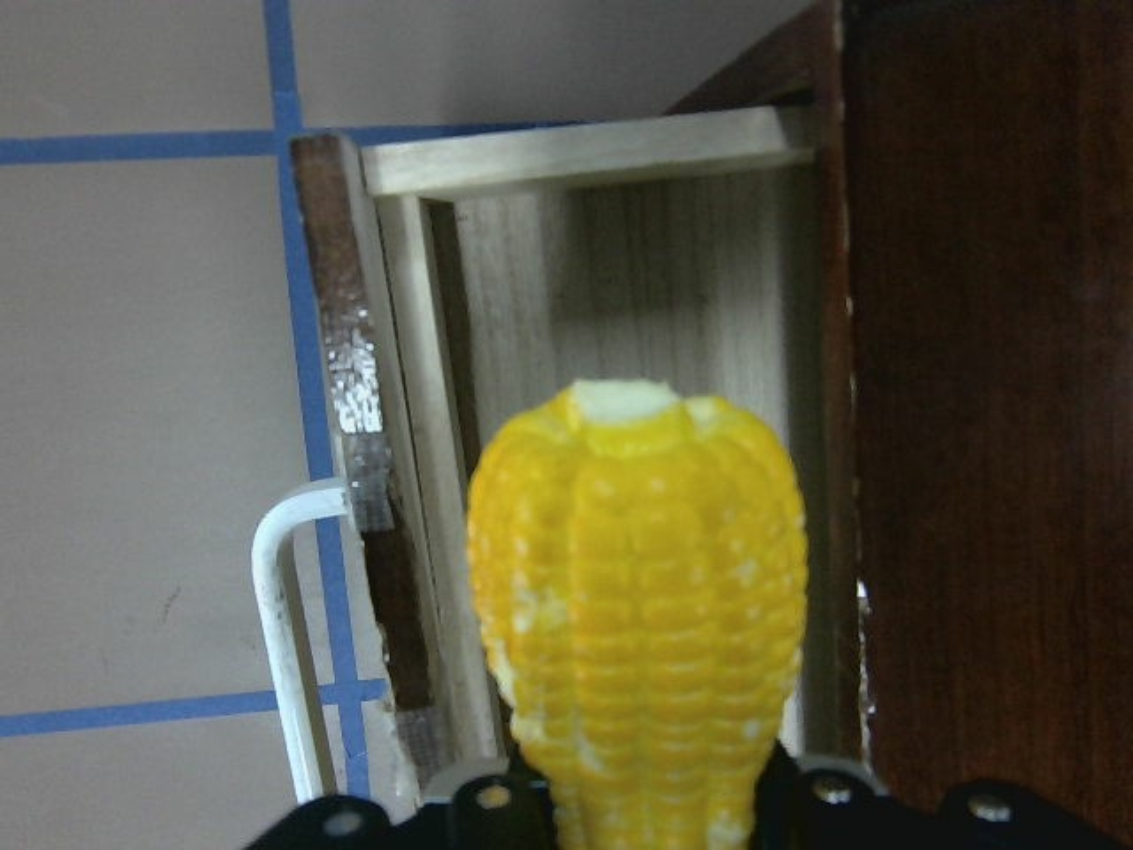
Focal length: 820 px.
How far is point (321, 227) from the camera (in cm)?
14.9
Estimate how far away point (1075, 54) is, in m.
0.147
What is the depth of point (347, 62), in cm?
32.6
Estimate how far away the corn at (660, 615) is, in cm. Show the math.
Physical span ≈ 4.4 cm
Edges: (478, 615), (804, 615)
Span in pixels = 804 - 478 = 326 px
Depth = focal length × physical span / span in pixels = 820 × 4.4 / 326 = 11.1 cm
